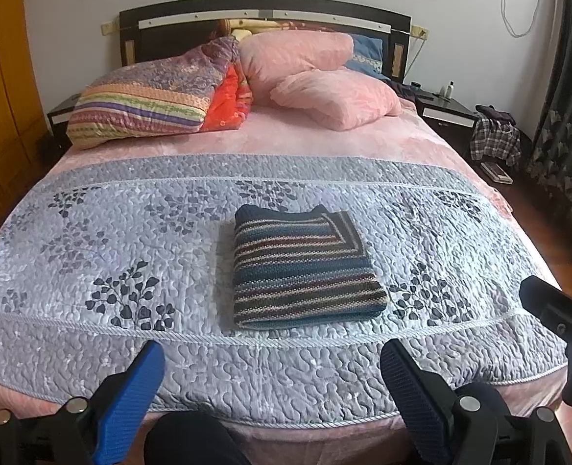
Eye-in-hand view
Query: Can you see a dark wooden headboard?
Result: Yes.
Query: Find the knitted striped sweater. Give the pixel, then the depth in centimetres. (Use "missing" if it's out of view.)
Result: <303, 269>, 52.0 cm
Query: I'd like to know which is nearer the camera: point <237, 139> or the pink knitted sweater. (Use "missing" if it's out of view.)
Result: missing
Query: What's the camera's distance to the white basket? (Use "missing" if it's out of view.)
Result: missing
